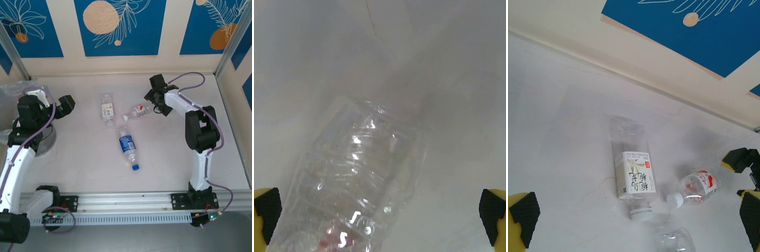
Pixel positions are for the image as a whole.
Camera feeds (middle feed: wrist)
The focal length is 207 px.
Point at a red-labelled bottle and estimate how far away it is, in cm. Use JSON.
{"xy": [358, 183], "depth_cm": 15.9}
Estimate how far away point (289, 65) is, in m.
0.17
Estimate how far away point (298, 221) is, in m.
0.18
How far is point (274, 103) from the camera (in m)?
0.17
